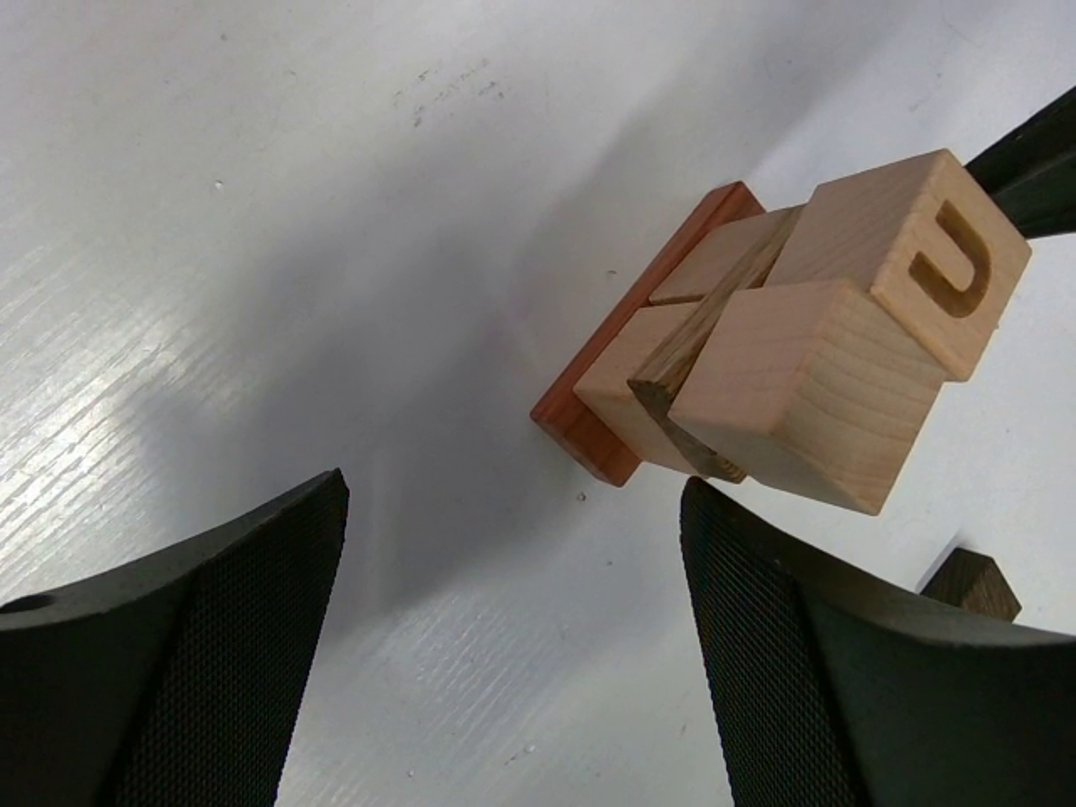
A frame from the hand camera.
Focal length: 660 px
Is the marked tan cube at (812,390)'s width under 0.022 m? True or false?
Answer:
False
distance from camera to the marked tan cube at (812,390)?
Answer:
Roughly 10.4 cm
